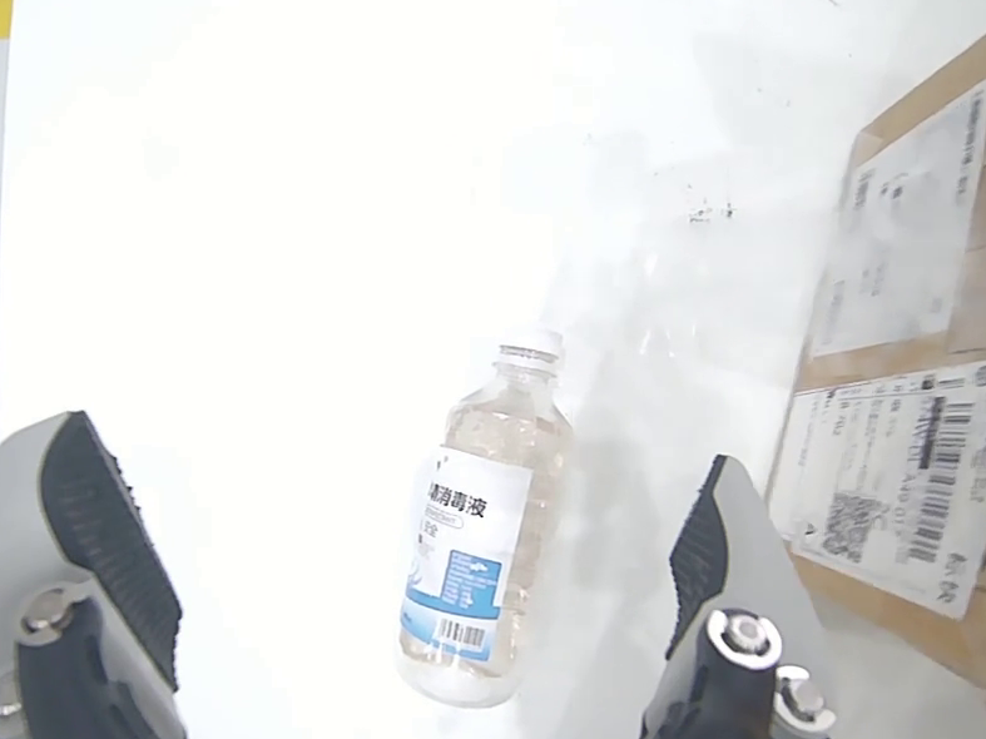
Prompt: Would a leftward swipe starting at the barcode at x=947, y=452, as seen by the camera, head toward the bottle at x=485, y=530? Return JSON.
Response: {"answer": "yes"}

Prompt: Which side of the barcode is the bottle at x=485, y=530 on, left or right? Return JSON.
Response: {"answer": "left"}

